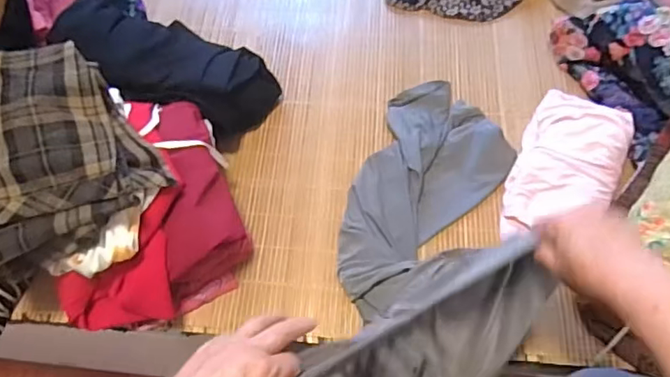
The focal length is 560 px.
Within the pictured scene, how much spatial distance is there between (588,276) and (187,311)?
470 mm

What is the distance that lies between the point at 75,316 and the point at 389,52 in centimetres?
60.4

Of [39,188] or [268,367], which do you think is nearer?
[268,367]

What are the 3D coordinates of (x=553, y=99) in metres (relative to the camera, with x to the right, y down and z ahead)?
(0.323, -0.132, 0.840)

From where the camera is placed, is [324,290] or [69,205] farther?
[324,290]

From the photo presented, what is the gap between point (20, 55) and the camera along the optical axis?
0.660 metres

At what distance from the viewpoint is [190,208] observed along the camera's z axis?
0.660m

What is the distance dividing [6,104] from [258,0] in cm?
48.5

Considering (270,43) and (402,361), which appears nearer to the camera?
(402,361)

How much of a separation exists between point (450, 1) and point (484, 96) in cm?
19.2

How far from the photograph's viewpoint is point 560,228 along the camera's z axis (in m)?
0.493

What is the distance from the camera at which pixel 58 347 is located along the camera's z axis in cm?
129.7

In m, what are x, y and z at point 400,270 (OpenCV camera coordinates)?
(0.081, 0.103, 0.708)

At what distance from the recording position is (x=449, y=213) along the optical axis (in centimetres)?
77.7

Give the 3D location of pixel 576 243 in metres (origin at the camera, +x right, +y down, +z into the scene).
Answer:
(0.202, 0.046, 0.477)

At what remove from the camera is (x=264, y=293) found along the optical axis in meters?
0.723

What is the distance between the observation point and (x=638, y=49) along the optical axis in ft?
2.631

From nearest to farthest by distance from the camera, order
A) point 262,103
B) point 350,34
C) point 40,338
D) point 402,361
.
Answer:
point 402,361 → point 262,103 → point 350,34 → point 40,338

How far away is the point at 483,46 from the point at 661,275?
0.567 meters

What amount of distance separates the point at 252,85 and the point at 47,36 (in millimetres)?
280

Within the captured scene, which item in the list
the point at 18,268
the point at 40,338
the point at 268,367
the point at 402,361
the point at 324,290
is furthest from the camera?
the point at 40,338

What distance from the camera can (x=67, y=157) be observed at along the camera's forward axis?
1.942ft

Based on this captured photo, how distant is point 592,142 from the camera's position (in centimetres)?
75.8
